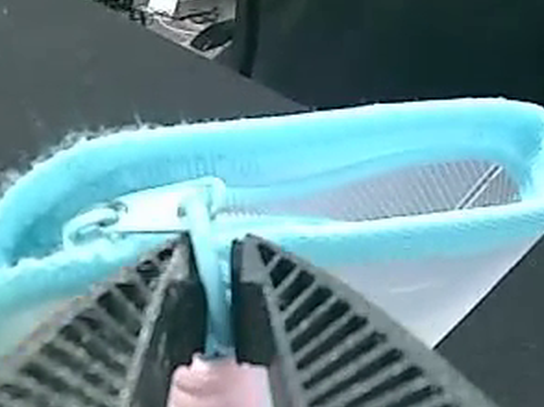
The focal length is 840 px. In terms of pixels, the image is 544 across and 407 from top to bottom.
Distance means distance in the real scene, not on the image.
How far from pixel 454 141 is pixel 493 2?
545mm

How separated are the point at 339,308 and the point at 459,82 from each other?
658 mm

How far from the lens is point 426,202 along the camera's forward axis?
0.190m

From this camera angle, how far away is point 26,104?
0.514 meters

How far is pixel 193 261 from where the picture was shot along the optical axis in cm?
13.1

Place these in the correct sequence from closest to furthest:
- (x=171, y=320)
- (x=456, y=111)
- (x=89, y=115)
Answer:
(x=171, y=320), (x=456, y=111), (x=89, y=115)

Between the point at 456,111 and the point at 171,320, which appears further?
the point at 456,111

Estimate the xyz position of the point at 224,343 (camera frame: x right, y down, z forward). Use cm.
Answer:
(-0.7, 2.2, 13.4)

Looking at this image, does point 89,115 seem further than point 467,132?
Yes

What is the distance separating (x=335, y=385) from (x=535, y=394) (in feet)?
1.005

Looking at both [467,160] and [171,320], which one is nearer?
[171,320]

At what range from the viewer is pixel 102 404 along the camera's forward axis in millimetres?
99

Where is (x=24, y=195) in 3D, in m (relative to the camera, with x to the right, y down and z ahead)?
(-0.046, -0.002, 0.159)

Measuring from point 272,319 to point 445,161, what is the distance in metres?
0.087

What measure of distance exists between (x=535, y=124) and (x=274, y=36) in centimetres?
67.9

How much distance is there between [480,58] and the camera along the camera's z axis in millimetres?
720

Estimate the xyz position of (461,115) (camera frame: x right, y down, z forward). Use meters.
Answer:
(0.042, -0.019, 0.184)

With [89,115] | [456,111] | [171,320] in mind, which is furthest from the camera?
[89,115]

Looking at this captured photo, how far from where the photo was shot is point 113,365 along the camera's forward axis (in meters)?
0.104

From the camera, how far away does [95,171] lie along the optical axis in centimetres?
16.4

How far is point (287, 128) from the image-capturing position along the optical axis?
17.4 cm

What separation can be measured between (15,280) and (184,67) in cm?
43.5

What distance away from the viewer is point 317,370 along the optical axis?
10.2cm
